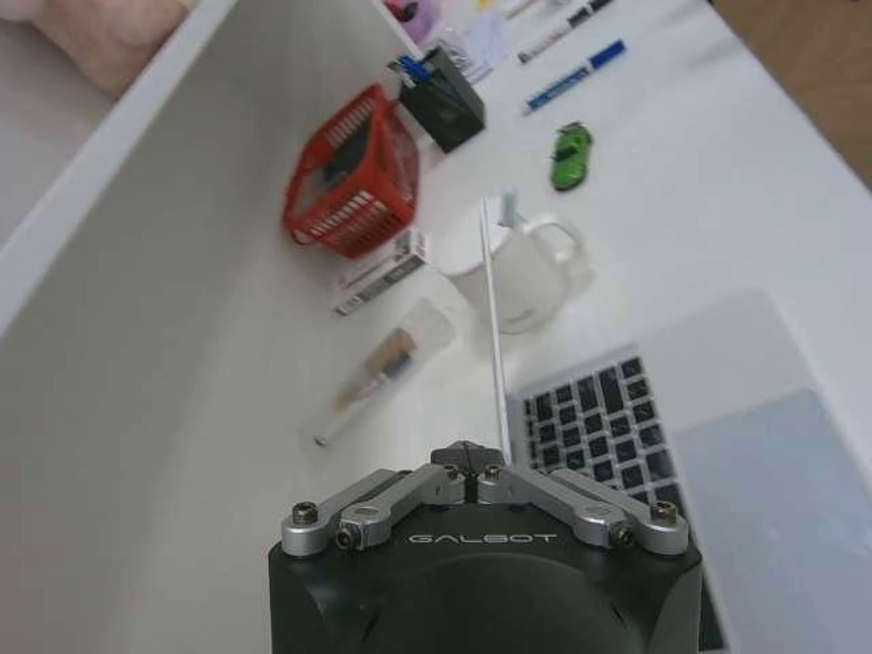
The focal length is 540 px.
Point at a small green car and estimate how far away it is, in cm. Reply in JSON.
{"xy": [574, 143], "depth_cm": 56.8}
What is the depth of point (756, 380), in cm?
33.9
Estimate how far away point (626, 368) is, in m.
0.41
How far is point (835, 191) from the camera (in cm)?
38.1
